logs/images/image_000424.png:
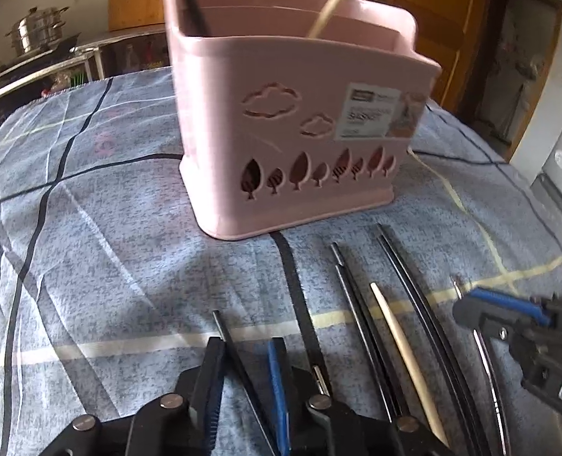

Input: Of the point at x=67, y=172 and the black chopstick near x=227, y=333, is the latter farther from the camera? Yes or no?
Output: no
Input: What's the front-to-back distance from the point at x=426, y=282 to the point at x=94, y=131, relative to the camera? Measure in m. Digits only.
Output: 0.082
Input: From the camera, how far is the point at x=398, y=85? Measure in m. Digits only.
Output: 0.134
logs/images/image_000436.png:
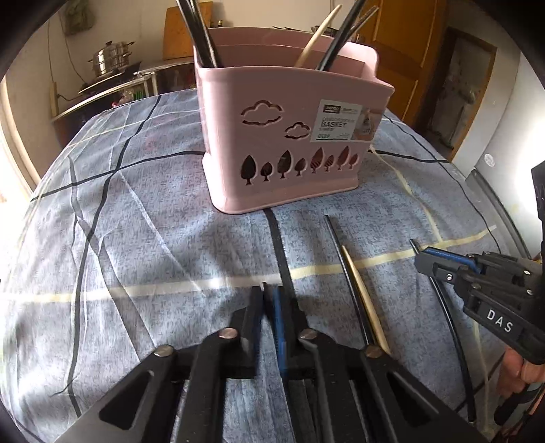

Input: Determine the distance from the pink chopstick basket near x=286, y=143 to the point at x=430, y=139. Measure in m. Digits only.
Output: 3.565
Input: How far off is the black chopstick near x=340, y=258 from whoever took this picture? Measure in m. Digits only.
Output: 0.146
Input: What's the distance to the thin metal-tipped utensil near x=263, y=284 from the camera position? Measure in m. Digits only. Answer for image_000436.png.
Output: 0.130
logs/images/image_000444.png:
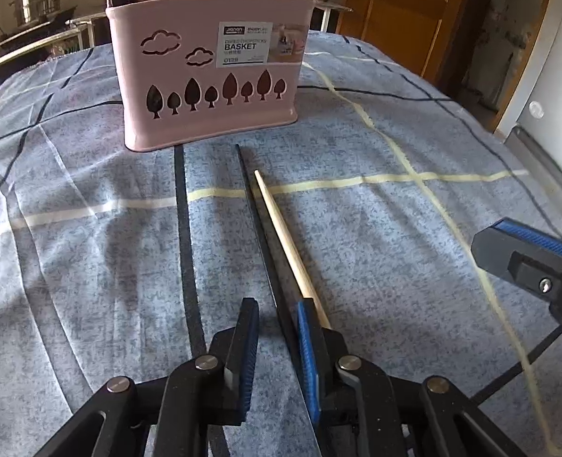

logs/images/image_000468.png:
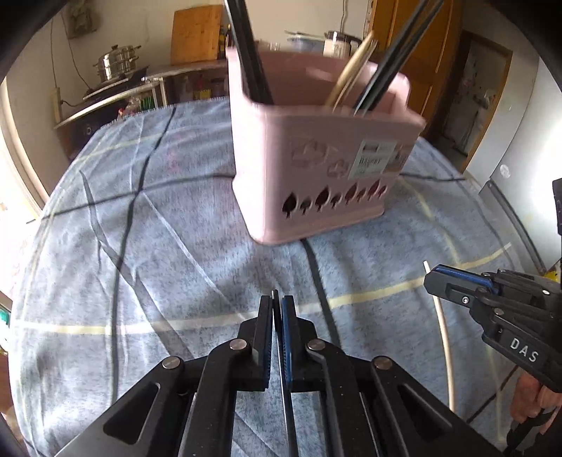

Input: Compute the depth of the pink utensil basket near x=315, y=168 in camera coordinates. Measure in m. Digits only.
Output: 0.134
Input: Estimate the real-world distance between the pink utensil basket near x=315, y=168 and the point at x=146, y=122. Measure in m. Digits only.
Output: 0.390
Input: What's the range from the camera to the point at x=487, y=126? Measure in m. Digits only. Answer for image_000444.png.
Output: 2.350
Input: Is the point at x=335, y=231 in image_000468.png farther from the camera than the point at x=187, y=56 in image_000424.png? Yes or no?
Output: yes
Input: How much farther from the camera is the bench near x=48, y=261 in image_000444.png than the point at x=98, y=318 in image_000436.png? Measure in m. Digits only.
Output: 0.021
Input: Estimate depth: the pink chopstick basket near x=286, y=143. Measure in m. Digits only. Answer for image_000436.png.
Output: 0.133
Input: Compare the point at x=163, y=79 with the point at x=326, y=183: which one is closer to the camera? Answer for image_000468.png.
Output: point at x=326, y=183
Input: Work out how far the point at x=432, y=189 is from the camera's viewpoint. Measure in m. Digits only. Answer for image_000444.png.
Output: 0.199
